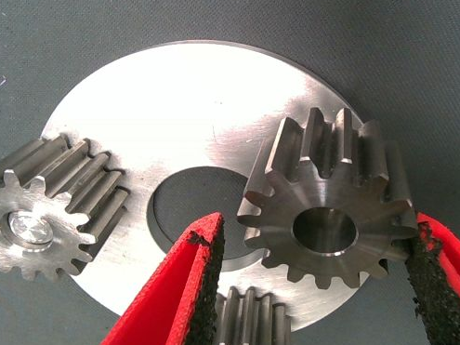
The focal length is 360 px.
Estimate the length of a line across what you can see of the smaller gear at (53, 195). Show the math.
True size: about 4.6 cm
Edges: (53, 139), (53, 280)
Size in the image = 280 - 139 = 141 px
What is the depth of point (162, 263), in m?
0.072
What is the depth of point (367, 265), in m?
0.088
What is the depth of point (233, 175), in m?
0.138
